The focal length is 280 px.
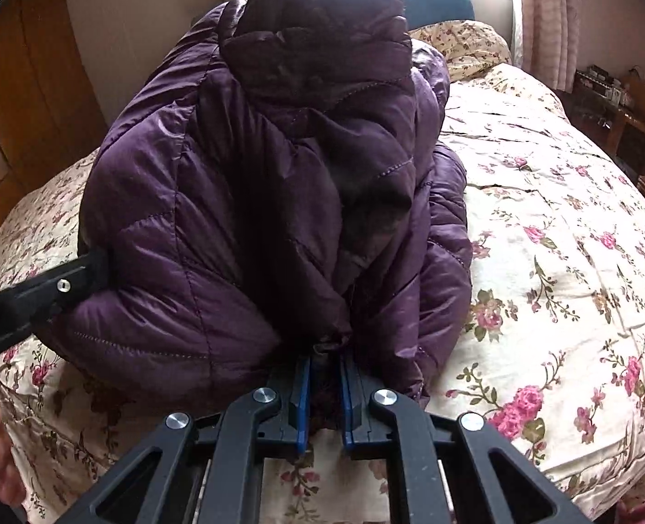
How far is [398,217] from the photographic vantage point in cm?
9.8

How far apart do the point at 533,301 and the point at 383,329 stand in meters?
0.103

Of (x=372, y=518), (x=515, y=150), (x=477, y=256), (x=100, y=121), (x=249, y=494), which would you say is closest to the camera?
(x=249, y=494)

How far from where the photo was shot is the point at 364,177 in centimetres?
9.7

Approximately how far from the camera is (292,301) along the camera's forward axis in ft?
0.337

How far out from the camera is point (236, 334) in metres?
0.102

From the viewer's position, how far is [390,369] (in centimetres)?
9.3

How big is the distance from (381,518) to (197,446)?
0.256 ft

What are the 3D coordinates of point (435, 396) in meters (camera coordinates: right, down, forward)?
(0.050, 0.058, 0.108)

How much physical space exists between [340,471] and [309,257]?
0.282 feet

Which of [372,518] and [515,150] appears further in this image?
[515,150]

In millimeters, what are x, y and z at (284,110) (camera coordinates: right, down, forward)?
(-15, -62, 104)

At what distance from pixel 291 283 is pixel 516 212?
185 millimetres

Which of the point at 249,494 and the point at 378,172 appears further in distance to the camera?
the point at 378,172

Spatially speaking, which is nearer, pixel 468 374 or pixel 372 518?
pixel 372 518

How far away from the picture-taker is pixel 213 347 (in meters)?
0.098

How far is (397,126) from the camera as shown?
0.101 metres

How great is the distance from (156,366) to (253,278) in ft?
0.176

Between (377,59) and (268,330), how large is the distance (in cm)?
12.0

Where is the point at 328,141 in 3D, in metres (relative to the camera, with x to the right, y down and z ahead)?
(0.002, -0.045, 0.101)

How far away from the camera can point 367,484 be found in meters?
0.087

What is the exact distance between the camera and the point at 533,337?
0.377ft

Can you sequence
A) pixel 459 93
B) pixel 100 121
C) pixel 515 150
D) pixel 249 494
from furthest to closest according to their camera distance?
pixel 100 121, pixel 459 93, pixel 515 150, pixel 249 494
